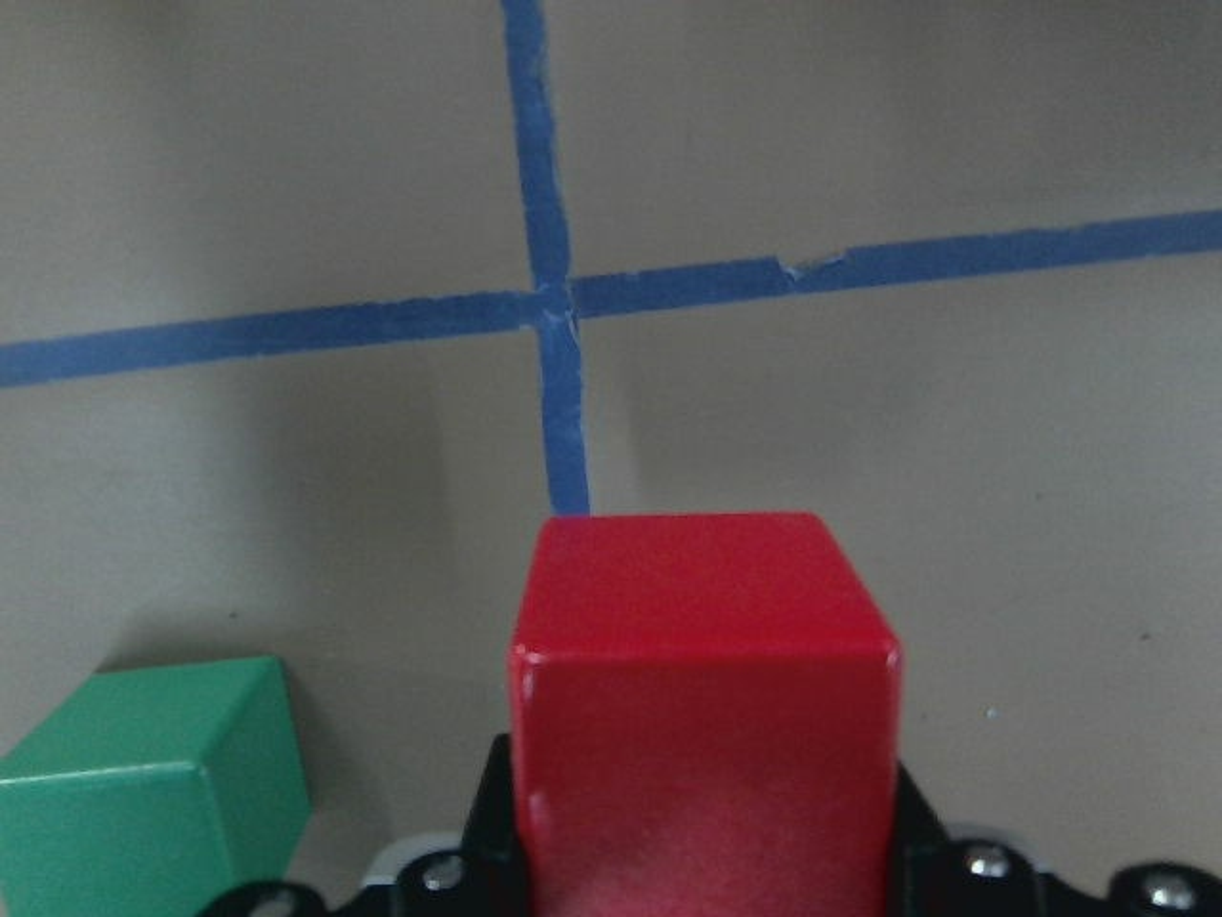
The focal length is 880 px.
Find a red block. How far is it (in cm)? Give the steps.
Location: (707, 660)
Edges: (512, 715), (896, 715)
Apparent span = 896 - 512 = 384 px
Actual span ~ 5.1 cm
Distance = focal length * actual span / apparent span = 880 * 5.1 / 384 = 11.7 cm
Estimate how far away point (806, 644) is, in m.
0.117
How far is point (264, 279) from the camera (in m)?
0.206
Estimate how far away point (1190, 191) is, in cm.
21.4
